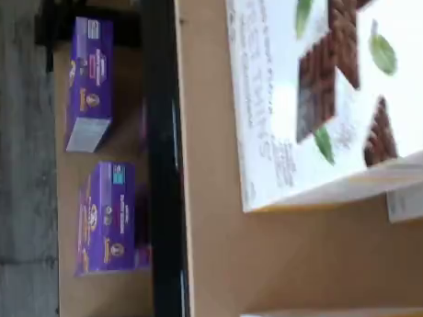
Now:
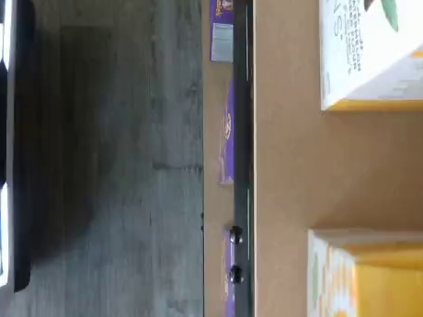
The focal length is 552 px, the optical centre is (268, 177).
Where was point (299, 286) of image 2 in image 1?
out of view
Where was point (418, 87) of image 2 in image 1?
[331, 196]
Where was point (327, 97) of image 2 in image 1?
[252, 202]
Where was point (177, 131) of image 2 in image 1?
[26, 224]
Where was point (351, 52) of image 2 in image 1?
[282, 171]
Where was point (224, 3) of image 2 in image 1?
[88, 99]
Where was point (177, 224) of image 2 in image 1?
out of view
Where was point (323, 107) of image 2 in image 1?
[245, 209]
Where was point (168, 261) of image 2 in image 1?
out of view
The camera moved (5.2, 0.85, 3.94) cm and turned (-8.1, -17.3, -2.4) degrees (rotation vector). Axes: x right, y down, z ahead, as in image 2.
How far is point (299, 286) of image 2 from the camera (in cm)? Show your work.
In image 1: out of view, so can't triangulate
Estimated depth ≈ 24.1 cm
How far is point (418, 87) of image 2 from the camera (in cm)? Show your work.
In image 1: (331, 196)
Lens distortion: small
With the camera's turn undone = (331, 196) rotated by (8.1, 17.3, 2.4) degrees = (513, 122)
Shift in x = 513 − 418 = 95 px
Pixels from centre = 513 − 268 = 245 px
Depth = (focal length × move right − pixels from centre × move ahead) / shift = (552 × 5.2 − 245 × 3.94) / 95 = (2870.4 − 965.3) / 95 = 1905.1 / 95 = 20.1 cm
